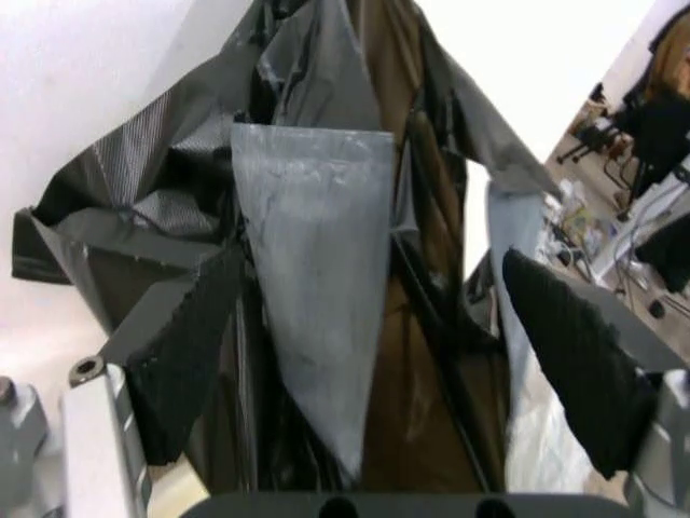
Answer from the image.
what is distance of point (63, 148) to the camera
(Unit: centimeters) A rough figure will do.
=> 22 cm.
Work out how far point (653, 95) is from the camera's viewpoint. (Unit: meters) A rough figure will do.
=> 2.34 m.
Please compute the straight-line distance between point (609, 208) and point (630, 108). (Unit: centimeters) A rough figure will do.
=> 58 cm.
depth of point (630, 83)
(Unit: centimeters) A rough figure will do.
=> 266 cm.
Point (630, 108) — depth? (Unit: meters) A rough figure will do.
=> 2.61 m.
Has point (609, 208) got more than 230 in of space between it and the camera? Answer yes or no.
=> No.
